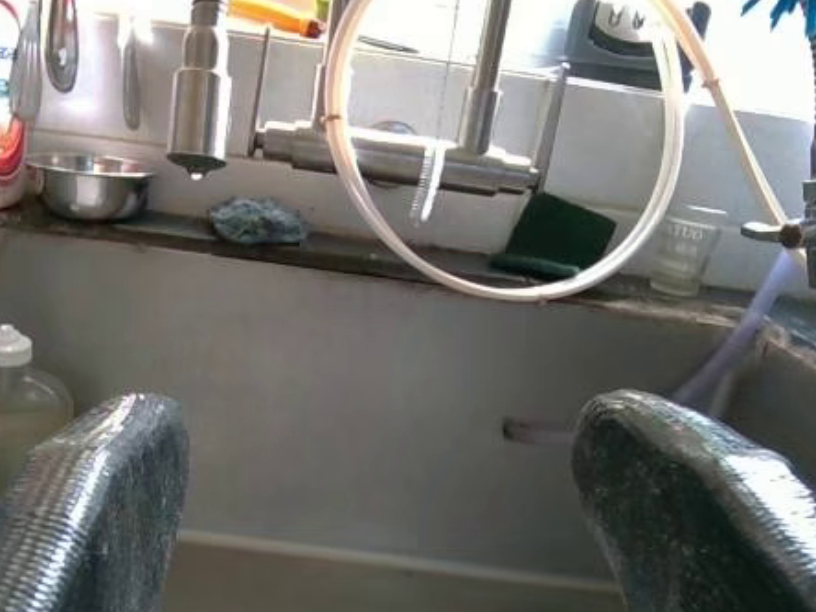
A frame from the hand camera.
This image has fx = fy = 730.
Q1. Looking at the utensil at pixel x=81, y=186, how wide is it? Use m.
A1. 0.070 m

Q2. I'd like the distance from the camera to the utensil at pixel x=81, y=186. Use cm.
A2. 47.1 cm

